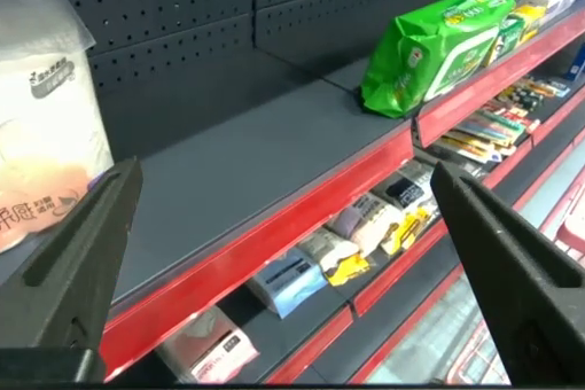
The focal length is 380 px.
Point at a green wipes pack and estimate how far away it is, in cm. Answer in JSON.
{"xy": [445, 46], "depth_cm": 39.4}
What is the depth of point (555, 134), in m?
1.649
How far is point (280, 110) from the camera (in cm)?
47.9
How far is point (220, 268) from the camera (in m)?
0.333
